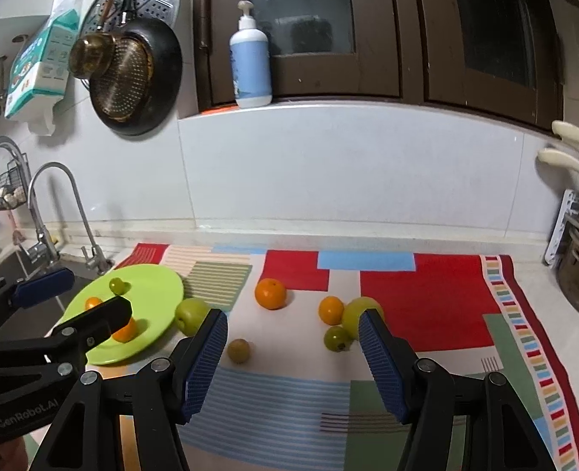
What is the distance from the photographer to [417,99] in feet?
1.19

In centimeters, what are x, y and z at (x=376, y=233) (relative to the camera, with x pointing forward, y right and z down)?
(40.8, 14.1, -0.3)

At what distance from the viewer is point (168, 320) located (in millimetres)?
292

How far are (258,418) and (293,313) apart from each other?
0.491 ft

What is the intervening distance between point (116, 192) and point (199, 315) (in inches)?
15.30

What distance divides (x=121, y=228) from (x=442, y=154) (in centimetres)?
65.2

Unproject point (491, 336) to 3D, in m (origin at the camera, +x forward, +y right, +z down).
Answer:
(0.242, 0.257, 0.127)

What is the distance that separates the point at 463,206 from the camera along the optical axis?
0.37 m

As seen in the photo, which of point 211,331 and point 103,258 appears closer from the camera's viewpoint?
point 211,331

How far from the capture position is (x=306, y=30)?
1.153 ft

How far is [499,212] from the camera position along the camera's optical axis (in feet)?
1.17

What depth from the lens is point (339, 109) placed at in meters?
0.34

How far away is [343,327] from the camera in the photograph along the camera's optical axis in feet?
0.90

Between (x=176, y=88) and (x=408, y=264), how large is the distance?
46.9cm

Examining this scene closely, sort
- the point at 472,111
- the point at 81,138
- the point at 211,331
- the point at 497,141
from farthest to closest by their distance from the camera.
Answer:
the point at 81,138 → the point at 472,111 → the point at 497,141 → the point at 211,331

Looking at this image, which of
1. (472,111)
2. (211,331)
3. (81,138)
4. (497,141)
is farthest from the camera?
(81,138)

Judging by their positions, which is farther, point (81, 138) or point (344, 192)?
point (81, 138)

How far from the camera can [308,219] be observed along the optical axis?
435mm

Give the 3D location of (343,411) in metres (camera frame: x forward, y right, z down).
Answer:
(0.201, 0.050, 0.164)

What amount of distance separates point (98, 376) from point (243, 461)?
0.18 m

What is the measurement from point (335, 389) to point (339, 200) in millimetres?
279

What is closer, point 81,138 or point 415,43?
point 415,43

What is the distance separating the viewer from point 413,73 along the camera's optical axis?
34.3 centimetres
